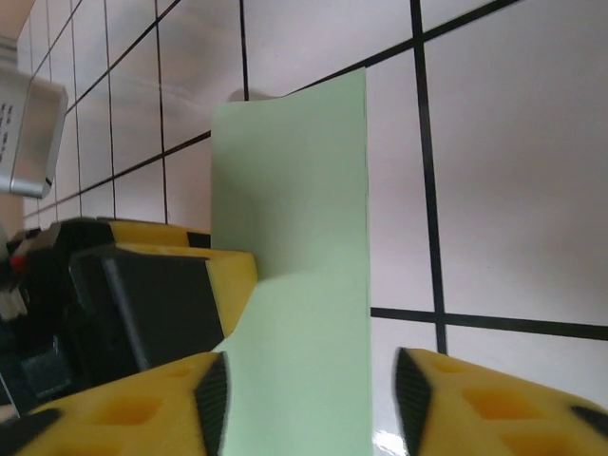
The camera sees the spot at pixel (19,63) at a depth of 61.9 centimetres.
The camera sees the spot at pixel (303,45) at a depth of 17.4 centimetres.
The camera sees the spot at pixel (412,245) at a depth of 13.8 centimetres.
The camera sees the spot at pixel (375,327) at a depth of 15.0 centimetres.
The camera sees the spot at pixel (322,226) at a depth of 16.8 centimetres.
